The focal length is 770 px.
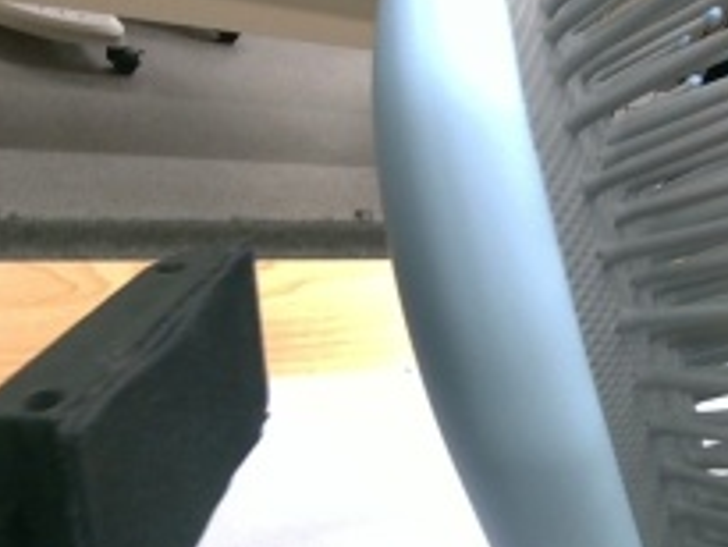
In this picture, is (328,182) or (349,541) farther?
(328,182)

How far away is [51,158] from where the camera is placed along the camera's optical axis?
146.0 centimetres

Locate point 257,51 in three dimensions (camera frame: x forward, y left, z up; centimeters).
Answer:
(200.4, 26.3, 56.5)

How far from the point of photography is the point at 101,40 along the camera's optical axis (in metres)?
1.70

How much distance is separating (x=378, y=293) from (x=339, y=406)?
0.09m

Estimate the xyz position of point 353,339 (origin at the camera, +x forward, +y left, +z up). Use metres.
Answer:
(0.349, 0.003, -0.029)

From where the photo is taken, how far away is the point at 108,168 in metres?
1.47

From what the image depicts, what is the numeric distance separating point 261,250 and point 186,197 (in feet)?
0.61

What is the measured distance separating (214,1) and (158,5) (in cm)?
8.4

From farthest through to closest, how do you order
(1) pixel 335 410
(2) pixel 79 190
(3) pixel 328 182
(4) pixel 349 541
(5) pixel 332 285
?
(3) pixel 328 182 > (2) pixel 79 190 > (5) pixel 332 285 > (1) pixel 335 410 > (4) pixel 349 541

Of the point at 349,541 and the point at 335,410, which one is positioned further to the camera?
the point at 335,410

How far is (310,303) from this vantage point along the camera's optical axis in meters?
0.36

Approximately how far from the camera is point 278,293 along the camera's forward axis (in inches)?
14.47

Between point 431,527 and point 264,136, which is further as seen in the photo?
point 264,136

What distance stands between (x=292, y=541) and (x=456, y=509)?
0.183ft

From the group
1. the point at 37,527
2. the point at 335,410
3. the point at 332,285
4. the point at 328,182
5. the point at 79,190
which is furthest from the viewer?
the point at 328,182

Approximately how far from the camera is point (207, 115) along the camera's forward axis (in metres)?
1.70

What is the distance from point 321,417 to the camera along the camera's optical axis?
11.40 inches

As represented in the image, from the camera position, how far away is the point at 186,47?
75.59 inches

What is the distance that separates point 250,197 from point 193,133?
0.761 feet

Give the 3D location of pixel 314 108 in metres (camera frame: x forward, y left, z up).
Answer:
(1.839, 0.111, 0.389)

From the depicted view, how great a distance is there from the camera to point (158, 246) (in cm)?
134.1

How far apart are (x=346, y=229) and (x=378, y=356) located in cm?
115.6
